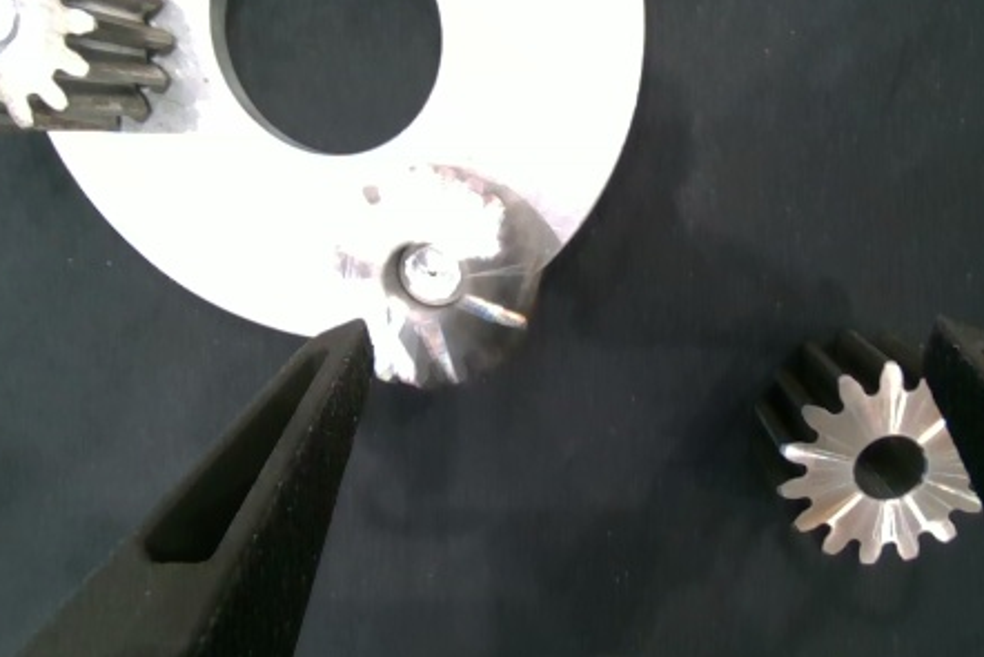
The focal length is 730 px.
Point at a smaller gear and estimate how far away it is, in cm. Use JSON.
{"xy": [887, 486], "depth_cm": 16.7}
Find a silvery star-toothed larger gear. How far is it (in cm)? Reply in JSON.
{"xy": [891, 415], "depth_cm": 15.7}
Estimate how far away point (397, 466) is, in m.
0.195
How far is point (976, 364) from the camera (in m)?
0.109
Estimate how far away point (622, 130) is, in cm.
16.3
